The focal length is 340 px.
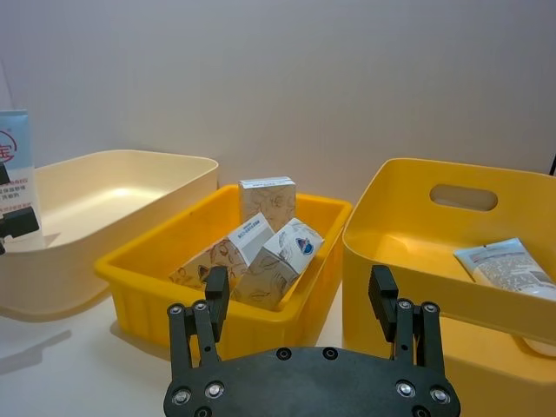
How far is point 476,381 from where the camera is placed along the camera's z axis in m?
0.209

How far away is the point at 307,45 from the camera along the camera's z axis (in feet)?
1.482

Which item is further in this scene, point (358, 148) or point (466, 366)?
point (358, 148)

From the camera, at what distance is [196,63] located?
52.3 centimetres

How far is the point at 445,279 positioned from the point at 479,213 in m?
0.298

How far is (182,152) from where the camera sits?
598 mm

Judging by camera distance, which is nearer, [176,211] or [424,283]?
[424,283]

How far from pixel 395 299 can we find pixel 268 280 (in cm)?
11.9

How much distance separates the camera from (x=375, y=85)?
0.439 metres

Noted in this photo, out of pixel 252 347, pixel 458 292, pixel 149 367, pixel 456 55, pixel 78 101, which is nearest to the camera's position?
pixel 458 292

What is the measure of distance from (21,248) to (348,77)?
46.5 cm

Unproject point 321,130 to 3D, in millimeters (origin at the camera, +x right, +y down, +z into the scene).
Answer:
(60, -111, 488)

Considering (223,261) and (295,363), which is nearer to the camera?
(295,363)

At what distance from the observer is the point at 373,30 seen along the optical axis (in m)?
0.417

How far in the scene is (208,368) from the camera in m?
0.118

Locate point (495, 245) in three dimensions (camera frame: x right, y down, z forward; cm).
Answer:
(26.9, 4.6, 42.2)

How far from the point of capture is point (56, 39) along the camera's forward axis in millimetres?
615

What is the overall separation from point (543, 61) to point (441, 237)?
0.759 ft

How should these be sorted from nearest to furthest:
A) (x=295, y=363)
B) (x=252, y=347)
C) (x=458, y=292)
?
(x=295, y=363) → (x=458, y=292) → (x=252, y=347)

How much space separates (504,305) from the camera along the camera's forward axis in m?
0.182

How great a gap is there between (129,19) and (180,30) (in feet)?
0.320

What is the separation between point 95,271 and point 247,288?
0.125 m

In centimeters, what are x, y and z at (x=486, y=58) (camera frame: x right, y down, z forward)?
(23.6, -17.0, 38.4)
